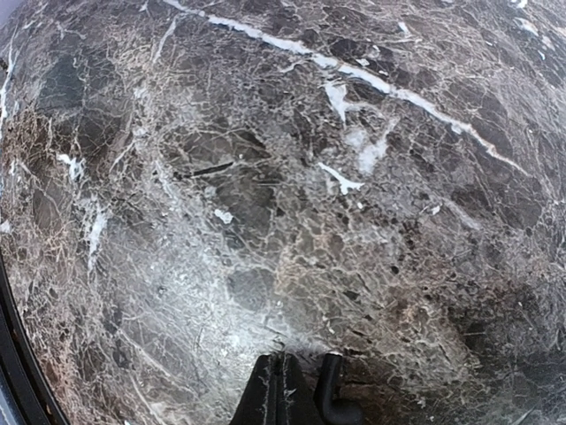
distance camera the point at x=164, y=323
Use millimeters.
approximately 109 mm
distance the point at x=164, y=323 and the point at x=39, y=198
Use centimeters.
approximately 11.0 cm
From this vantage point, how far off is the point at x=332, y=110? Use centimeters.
approximately 11.5 cm
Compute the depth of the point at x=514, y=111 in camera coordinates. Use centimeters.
approximately 10.0 cm
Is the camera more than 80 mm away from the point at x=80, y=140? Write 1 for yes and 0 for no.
1
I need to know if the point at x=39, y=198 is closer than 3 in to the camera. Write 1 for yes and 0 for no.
0
